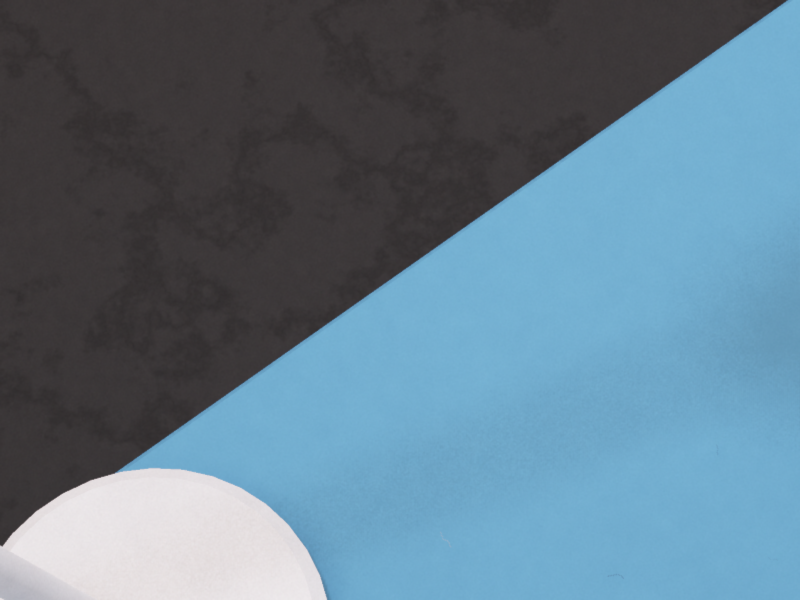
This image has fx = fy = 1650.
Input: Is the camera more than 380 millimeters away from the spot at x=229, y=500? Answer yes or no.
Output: yes
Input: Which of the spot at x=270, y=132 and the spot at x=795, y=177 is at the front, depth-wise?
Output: the spot at x=795, y=177
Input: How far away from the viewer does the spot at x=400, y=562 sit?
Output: 578 millimeters
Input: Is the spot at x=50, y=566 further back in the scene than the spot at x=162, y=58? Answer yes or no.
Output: no
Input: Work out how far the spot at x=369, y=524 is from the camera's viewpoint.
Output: 583 millimeters
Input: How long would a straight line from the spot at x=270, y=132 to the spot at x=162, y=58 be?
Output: 141 millimeters
